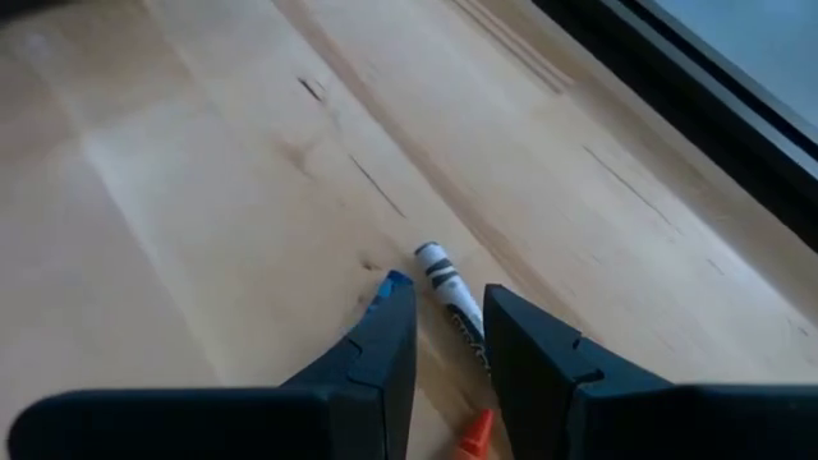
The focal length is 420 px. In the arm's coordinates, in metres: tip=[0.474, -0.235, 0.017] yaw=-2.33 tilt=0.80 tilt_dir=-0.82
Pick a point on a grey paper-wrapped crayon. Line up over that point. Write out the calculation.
Grey paper-wrapped crayon: pixel (450, 300)
Spot straight below the gripper: (449, 314)
Error right in the image ≈ 0.001 m
Error up in the image ≈ 0.004 m
Image right, in the arm's axes = (cos(yaw), sin(yaw)) = (cos(-2.33), sin(-2.33)) = (-0.688, -0.725)
Image up, in the arm's axes = (-sin(yaw), cos(yaw)) = (0.725, -0.688)
Move = error right × image right + error up × image up = 0.001 × (-0.688, -0.725) + 0.004 × (0.725, -0.688) = (0.002, -0.003) m
New position = tip + move = (0.474, -0.235) + (0.002, -0.003) = (0.476, -0.238) m
Distance to move = √(0.002² + (-0.003)²) = 0.004 m
Lined up before the move (within 0.02 m)? 0.004 < 0.02, so yes
